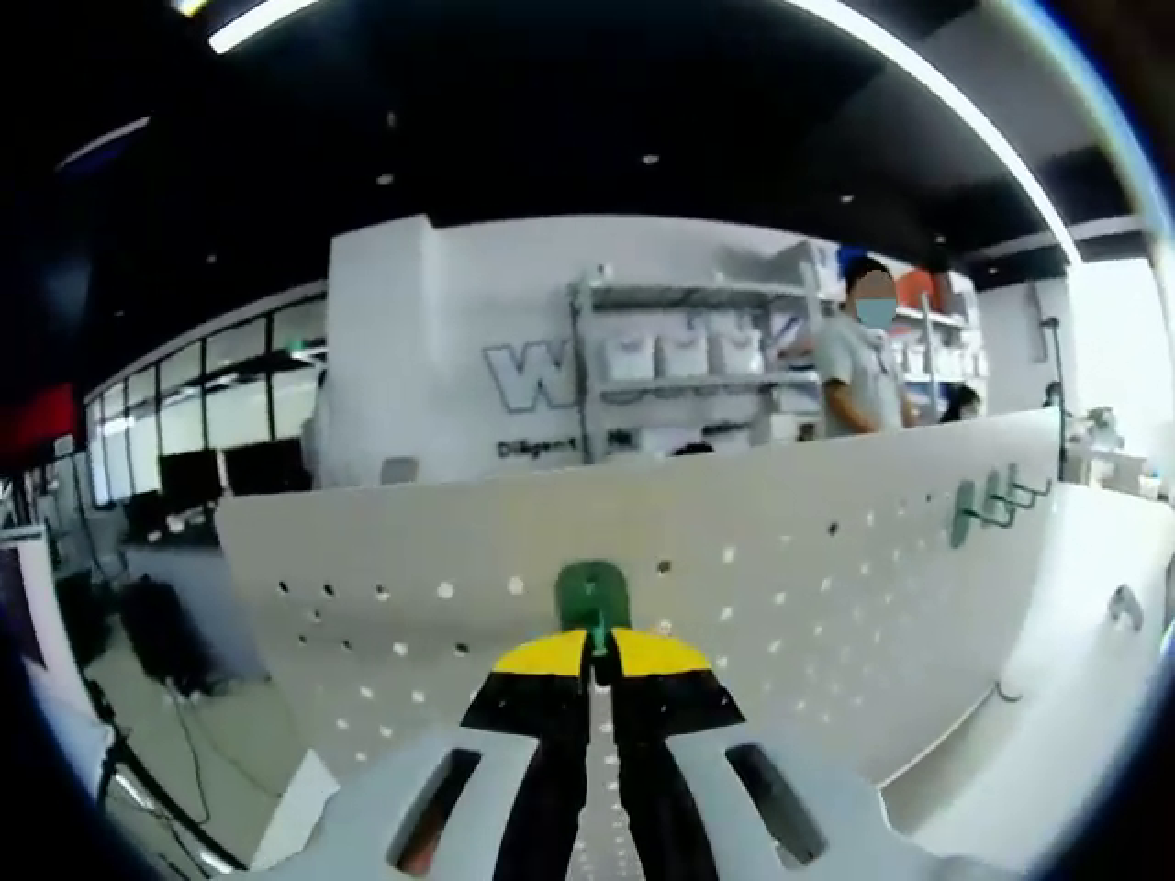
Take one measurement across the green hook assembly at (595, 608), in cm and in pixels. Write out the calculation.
True size ≈ 2.4 cm
Edges: (559, 613), (629, 604)
Apparent size = √((629 − 559)² + (613 − 604)²) = 71 px
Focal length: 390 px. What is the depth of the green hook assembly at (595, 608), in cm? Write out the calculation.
Distance = focal length × true size ÷ apparent size = 390 × 2.4 ÷ 71 = 13.2 cm
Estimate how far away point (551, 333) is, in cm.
252.1
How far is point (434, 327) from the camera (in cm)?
230.2
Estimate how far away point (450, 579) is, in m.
0.125
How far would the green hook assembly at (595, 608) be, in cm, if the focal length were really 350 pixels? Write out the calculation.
Distance = focal length × true size ÷ apparent size = 350 × 2.4 ÷ 71 = 11.8 cm
